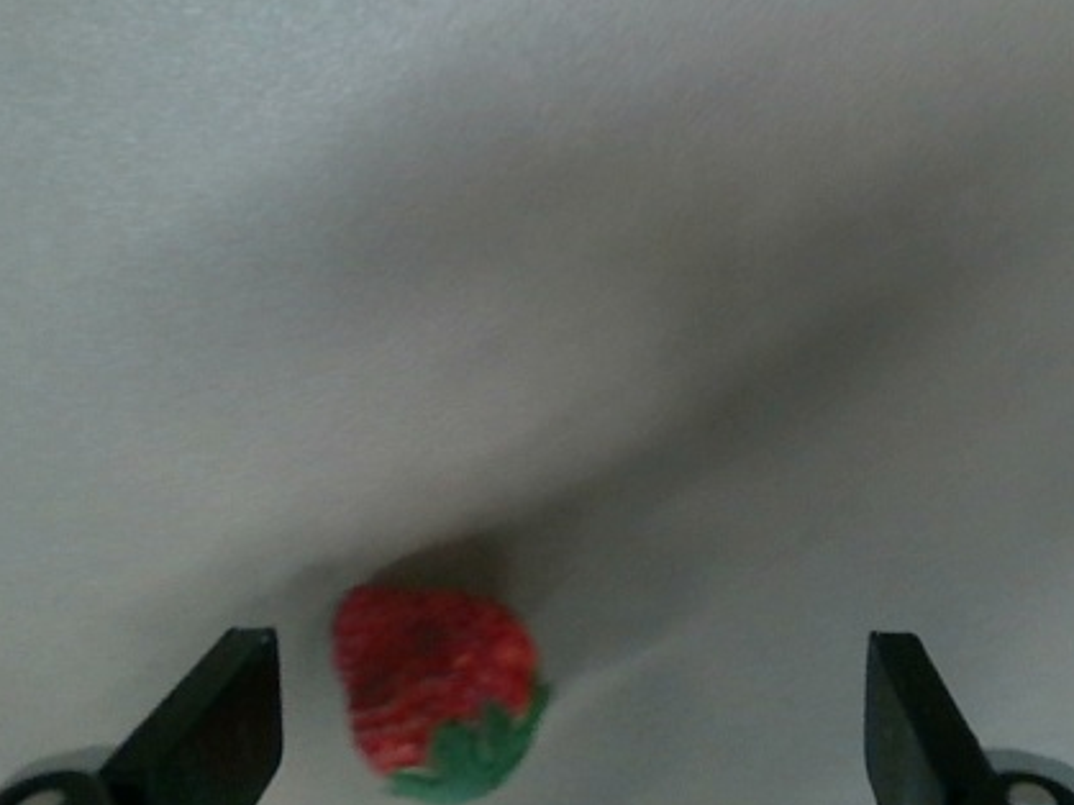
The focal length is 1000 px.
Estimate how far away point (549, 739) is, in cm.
18.2
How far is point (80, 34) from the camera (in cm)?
15.0
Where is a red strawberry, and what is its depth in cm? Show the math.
Pixel: (444, 696)
Edges: (347, 696), (544, 696)
Span in pixels = 544 - 347 = 197 px
True span: about 3.1 cm
Distance = focal length * true span / span in pixels = 1000 * 3.1 / 197 = 15.7 cm
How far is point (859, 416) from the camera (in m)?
0.175
